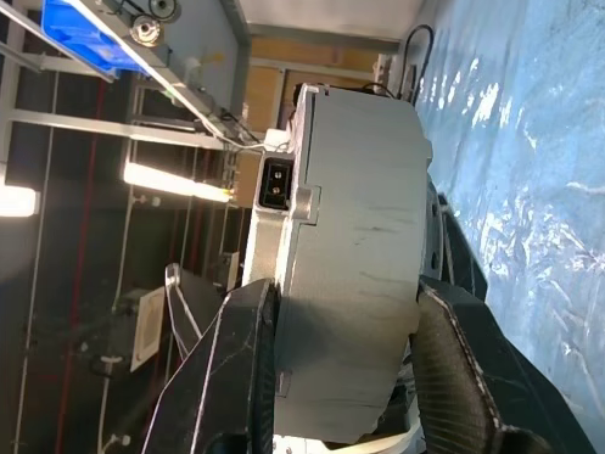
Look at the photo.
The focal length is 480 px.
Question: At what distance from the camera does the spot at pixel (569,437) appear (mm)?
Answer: 61 mm

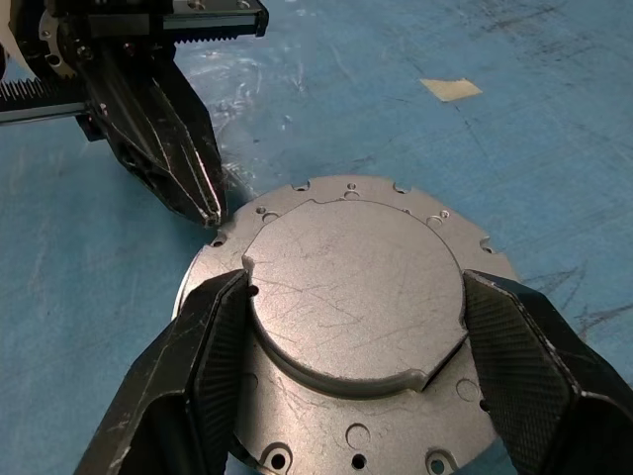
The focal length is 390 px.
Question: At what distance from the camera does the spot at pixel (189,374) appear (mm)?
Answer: 63 mm

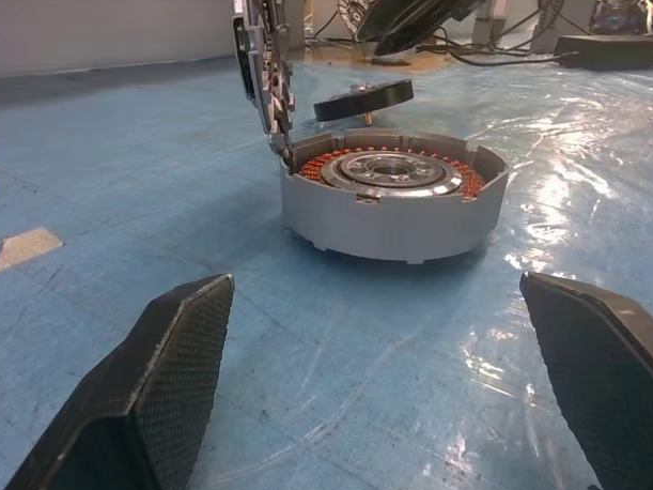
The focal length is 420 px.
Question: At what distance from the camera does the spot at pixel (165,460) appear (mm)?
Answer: 65 mm

